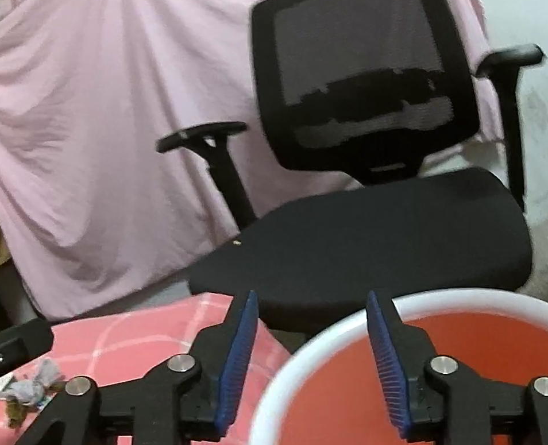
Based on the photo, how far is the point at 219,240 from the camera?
3.488 ft

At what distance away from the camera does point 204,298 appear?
42.2 cm

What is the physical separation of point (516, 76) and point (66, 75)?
3.916 feet

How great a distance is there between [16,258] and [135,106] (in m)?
0.687

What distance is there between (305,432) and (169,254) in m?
0.915

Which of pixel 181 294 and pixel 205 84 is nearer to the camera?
pixel 205 84

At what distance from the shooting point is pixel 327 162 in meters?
0.792

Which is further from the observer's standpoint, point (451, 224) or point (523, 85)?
point (523, 85)

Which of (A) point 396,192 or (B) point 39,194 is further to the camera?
(B) point 39,194

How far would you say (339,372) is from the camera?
1.009 ft

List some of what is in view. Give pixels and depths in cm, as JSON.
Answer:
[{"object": "bin", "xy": [512, 356], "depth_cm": 25.7}, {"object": "black office chair", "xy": [368, 247], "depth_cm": 45.2}]

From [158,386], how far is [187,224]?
1.031m

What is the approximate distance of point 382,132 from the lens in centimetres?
70.5

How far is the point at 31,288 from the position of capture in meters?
1.031

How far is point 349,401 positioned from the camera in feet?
1.008

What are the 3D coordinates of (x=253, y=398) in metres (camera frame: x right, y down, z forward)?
(-0.021, 0.155, 0.284)

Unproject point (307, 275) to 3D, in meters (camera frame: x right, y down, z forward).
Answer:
(0.041, 0.068, 0.443)

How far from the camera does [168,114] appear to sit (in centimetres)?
96.9
